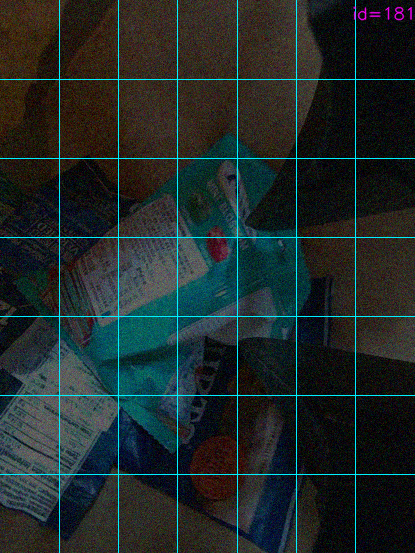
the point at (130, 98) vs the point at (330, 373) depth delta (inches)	3.8
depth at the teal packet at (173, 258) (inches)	6.5
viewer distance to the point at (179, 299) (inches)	6.4
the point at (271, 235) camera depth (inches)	6.5
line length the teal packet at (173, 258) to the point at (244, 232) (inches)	1.4
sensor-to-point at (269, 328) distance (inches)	6.5
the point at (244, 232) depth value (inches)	6.3
